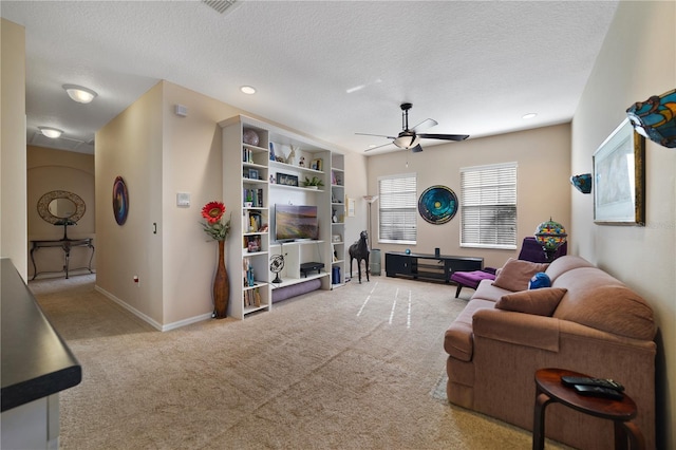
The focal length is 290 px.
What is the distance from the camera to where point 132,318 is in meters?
3.66

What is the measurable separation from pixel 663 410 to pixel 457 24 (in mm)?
2819

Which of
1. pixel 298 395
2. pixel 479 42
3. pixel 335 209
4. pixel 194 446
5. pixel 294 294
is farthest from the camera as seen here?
pixel 335 209

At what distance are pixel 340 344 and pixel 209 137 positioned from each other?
3034 millimetres

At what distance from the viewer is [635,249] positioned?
5.98 ft

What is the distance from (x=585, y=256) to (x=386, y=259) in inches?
137

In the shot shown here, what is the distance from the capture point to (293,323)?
11.5 ft

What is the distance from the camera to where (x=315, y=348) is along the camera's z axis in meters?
2.83

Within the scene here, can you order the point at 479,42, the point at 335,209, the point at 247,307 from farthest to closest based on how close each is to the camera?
the point at 335,209, the point at 247,307, the point at 479,42

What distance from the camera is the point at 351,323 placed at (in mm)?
3479

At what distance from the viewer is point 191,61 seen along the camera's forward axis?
288cm

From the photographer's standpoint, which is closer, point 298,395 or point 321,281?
point 298,395

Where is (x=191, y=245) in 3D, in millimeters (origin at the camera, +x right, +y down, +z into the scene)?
(-1820, 256, 3549)

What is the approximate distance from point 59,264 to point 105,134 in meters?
3.84

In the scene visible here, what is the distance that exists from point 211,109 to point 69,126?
2.98 m

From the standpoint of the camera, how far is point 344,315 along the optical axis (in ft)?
12.4

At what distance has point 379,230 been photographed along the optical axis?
694 cm

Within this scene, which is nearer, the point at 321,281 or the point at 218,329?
the point at 218,329

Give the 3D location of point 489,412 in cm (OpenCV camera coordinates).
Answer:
(98, 121, 184)

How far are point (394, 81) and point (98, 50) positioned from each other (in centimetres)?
295

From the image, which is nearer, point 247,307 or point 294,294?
point 247,307

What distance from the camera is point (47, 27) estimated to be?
7.76 ft

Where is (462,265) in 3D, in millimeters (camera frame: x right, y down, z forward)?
(2332, 764, 5359)
